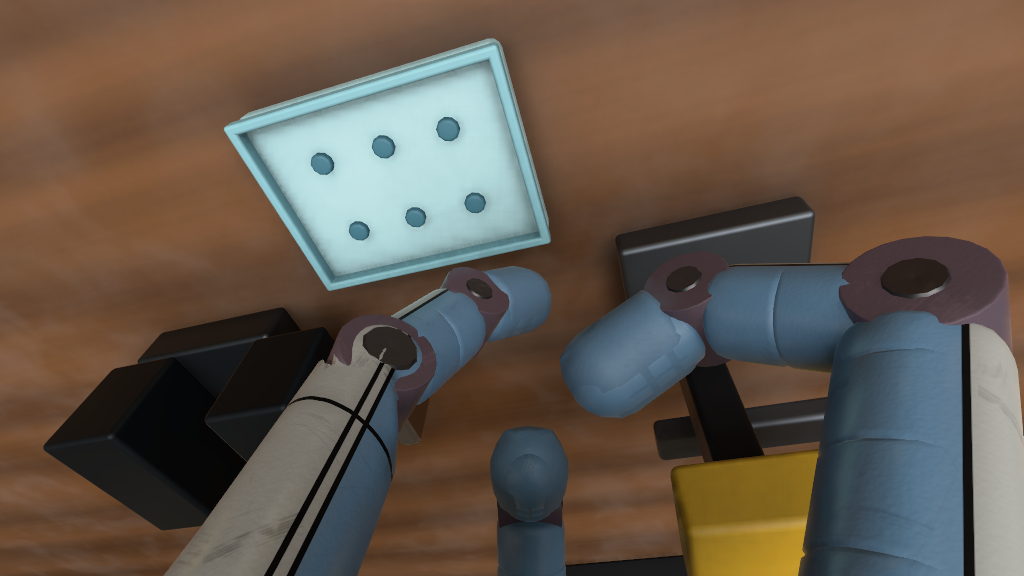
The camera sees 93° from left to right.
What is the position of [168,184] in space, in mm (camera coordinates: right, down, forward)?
(-114, -34, 162)

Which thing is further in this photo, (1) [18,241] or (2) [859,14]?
(1) [18,241]

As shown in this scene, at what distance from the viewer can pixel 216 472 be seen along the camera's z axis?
194 millimetres

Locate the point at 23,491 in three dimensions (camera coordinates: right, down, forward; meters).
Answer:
(-0.293, 0.122, 0.292)

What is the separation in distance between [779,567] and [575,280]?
10.5 cm

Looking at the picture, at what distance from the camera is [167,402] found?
0.589 feet

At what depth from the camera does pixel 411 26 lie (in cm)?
13.0

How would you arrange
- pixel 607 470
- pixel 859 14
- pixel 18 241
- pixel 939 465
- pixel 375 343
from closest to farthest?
pixel 939 465, pixel 375 343, pixel 859 14, pixel 18 241, pixel 607 470

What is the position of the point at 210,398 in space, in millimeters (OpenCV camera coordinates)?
(-123, 45, 198)

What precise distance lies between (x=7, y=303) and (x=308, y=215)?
0.486ft

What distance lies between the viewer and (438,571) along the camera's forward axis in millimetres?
342

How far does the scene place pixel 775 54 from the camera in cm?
13.1

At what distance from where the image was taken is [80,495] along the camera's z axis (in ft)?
0.96

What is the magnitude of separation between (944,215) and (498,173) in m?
0.15

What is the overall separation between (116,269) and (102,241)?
13mm

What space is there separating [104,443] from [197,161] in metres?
0.10

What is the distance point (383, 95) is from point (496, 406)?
14.6cm

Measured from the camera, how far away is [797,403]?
6.00 inches

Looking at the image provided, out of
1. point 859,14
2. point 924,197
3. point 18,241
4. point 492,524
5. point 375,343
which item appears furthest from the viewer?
point 492,524

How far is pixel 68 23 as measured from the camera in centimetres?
13.3

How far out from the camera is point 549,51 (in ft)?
0.44

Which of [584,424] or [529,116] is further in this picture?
[584,424]

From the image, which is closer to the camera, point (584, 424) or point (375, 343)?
point (375, 343)
